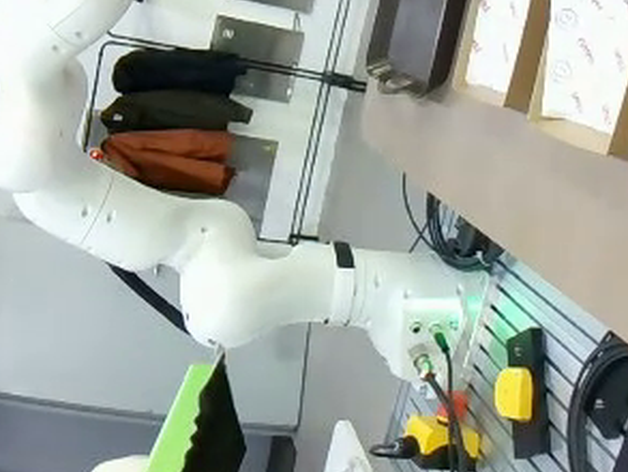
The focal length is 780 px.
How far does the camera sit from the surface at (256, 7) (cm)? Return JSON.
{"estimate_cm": 404.2}
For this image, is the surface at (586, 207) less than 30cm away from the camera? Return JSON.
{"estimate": false}
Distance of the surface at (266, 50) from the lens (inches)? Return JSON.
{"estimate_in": 162.6}
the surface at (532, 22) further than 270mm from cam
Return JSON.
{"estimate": true}
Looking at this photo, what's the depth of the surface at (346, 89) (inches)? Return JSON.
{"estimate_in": 168.5}
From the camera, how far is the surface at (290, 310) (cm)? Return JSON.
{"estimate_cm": 104.2}
